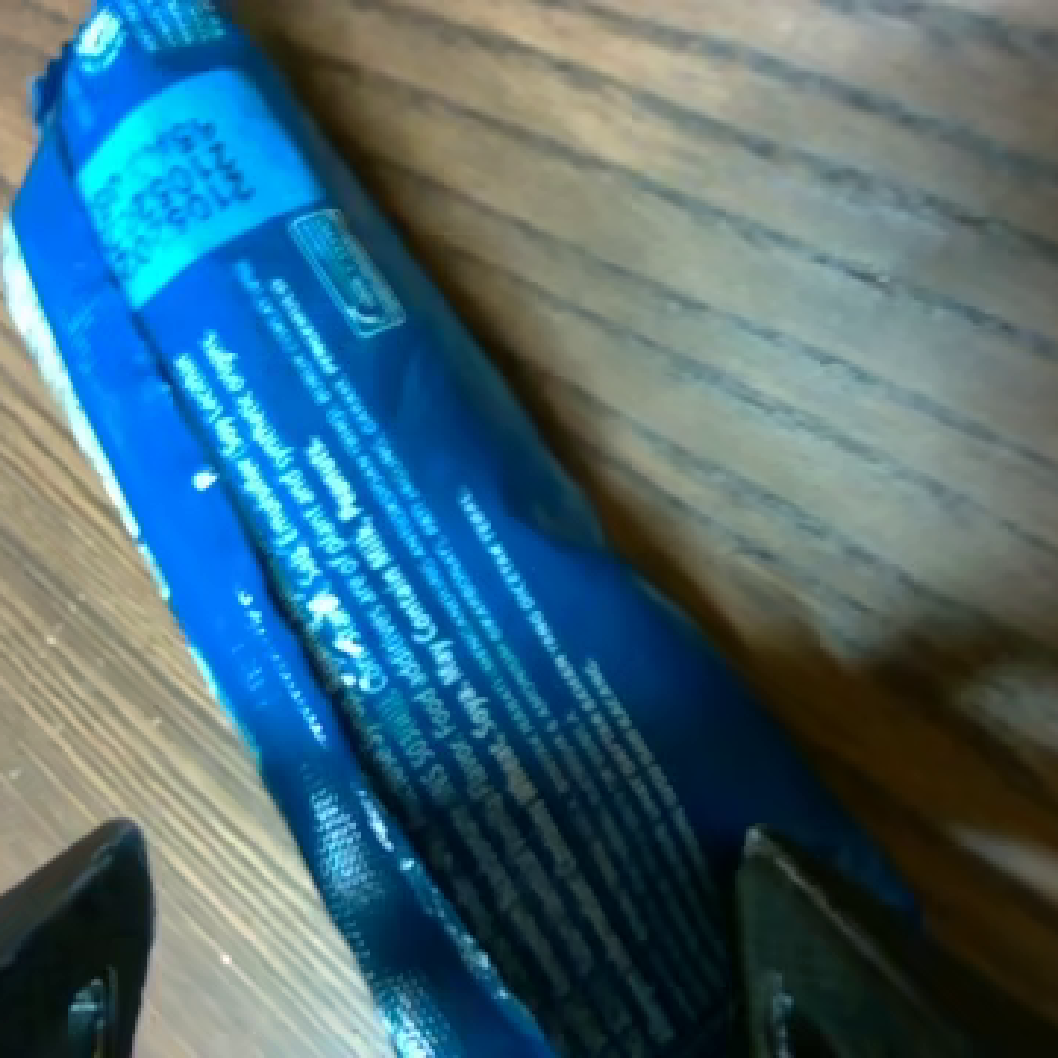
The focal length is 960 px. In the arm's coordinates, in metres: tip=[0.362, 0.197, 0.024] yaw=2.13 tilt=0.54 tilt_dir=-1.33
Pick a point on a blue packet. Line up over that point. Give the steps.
Blue packet: pixel (524, 759)
Going straight down, the gripper lands at: (433, 874)
Error right in the picture ~ 0.008 m
Error up in the picture ~ 0.014 m
Picture right, in the arm's axes = (cos(yaw), sin(yaw)) = (cos(2.13), sin(2.13)) = (-0.531, 0.848)
Picture up, in the arm's axes = (-sin(yaw), cos(yaw)) = (-0.848, -0.531)
Move = error right * picture right + error up * picture up = 0.008 * (-0.531, 0.848) + 0.014 * (-0.848, -0.531) = (-0.016, -0.001) m
Target = tip + move = (0.362, 0.197) + (-0.016, -0.001) = (0.346, 0.196) m
Distance to move = sqrt((-0.016)**2 + (-0.001)**2) = 0.016 m
Lined up to begin with (within 0.02 m)? 0.016 < 0.02, so yes
